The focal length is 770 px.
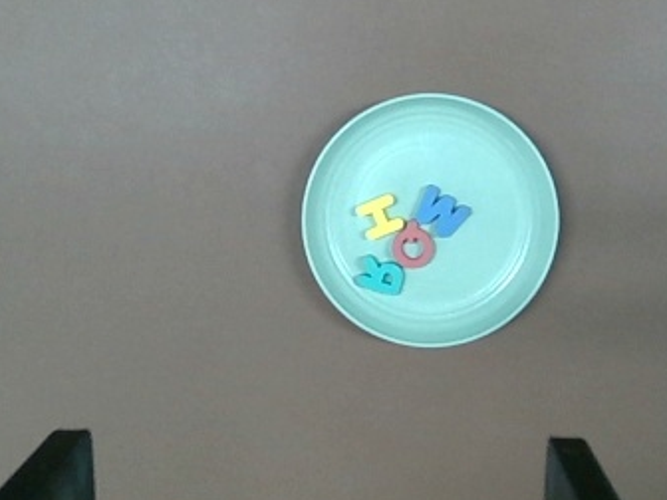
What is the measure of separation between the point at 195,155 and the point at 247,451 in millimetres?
253

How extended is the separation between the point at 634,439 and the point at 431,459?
0.551ft

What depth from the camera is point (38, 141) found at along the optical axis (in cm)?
64.1

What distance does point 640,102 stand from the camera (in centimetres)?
59.1

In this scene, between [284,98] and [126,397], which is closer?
[284,98]

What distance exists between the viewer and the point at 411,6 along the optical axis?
595 mm

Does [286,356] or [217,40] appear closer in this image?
[217,40]

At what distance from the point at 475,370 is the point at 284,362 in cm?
15.8

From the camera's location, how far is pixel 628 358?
62.7cm

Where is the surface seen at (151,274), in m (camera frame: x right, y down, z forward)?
(-0.151, 0.020, 0.652)

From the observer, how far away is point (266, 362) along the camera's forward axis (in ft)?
2.149

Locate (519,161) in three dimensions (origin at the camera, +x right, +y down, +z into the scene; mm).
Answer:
(146, -70, 596)

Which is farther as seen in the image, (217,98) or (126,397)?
(126,397)

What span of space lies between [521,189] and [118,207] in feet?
1.081

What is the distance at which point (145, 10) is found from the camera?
614 millimetres

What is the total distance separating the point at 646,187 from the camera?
1.975 feet

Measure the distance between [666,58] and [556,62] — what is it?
0.086m

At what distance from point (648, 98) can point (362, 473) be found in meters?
0.387

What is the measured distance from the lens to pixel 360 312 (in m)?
0.622

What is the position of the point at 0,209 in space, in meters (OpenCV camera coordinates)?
(-0.277, -0.035, 0.653)

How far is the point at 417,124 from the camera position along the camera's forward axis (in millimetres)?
603
